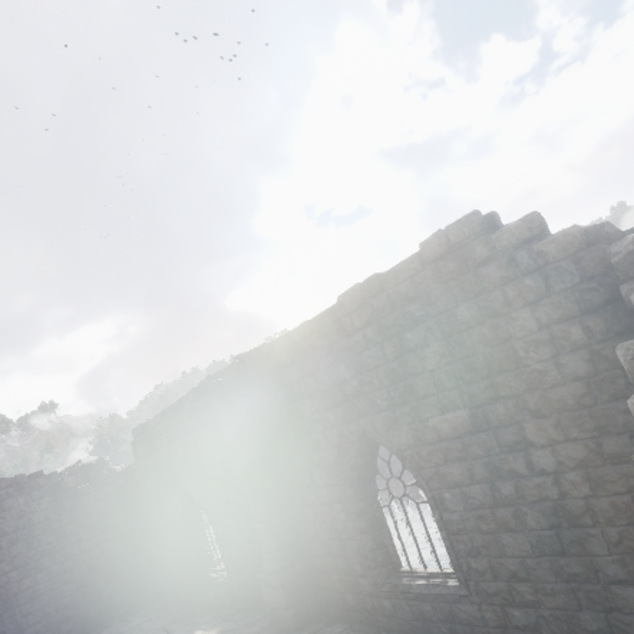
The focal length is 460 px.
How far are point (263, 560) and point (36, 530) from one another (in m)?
9.73

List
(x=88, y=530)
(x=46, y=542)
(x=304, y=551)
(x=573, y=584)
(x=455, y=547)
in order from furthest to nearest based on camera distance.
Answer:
1. (x=88, y=530)
2. (x=46, y=542)
3. (x=304, y=551)
4. (x=455, y=547)
5. (x=573, y=584)

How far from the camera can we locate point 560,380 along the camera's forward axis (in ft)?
23.5

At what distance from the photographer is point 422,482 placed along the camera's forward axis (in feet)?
28.3

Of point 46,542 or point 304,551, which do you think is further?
point 46,542

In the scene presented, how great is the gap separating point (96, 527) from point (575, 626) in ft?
54.8

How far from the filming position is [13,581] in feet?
47.3

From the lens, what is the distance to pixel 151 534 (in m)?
17.0

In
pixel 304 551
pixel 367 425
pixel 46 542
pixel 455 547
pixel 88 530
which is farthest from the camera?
pixel 88 530

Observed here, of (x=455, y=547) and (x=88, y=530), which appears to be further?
(x=88, y=530)

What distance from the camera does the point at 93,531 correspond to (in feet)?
55.2

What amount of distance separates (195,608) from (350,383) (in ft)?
37.0

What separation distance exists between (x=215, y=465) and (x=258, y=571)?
3.30 m

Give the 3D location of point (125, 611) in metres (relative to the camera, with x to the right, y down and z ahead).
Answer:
(-7.66, 11.84, 16.40)

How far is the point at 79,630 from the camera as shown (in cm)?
1512

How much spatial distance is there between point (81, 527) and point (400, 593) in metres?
13.7

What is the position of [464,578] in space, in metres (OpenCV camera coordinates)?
(2.61, 4.75, 8.15)

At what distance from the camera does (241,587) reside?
1311 centimetres

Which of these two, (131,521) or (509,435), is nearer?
(509,435)

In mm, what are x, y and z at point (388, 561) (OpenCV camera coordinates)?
(1490, 5289, 9560)

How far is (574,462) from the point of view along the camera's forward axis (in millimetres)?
7048

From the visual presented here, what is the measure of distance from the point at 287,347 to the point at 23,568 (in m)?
13.7

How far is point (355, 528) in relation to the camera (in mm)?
9886
